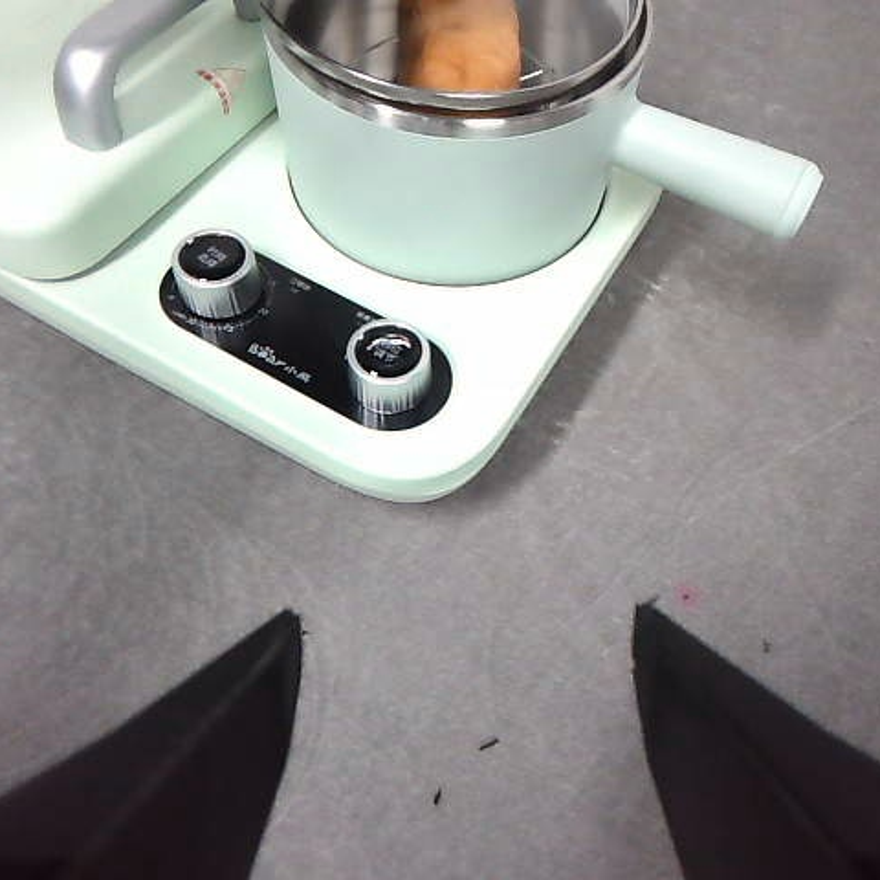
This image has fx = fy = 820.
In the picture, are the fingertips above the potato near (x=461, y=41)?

No.

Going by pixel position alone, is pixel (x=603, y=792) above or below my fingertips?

In the camera image, pixel (x=603, y=792) is below the fingertips.

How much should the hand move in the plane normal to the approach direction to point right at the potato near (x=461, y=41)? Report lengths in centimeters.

Move the gripper 0.2 cm left and 10.0 cm up.

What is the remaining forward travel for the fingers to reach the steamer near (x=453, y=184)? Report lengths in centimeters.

Approx. 22.7 cm.

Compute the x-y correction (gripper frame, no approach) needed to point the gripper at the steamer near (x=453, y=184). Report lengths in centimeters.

You'd move 0.5 cm left and 4.8 cm up.

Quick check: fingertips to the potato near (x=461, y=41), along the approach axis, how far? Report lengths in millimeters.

It's 258 mm.

